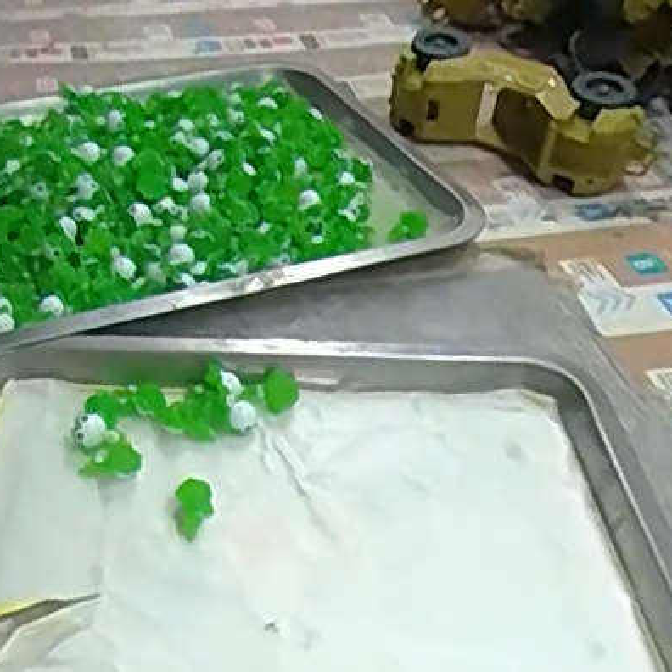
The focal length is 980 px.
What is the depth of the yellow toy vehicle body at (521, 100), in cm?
64.9
